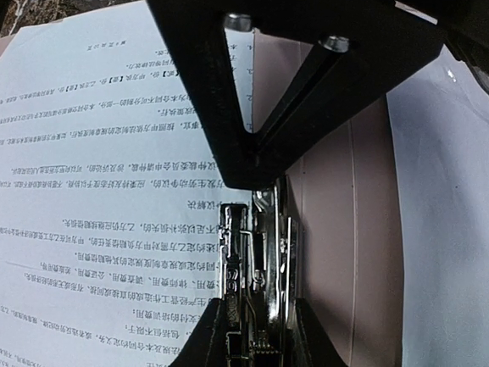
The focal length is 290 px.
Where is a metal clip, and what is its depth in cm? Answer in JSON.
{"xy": [259, 286], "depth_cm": 9.7}
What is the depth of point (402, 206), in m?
0.11
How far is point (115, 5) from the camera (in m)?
0.15
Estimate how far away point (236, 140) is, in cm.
8.5
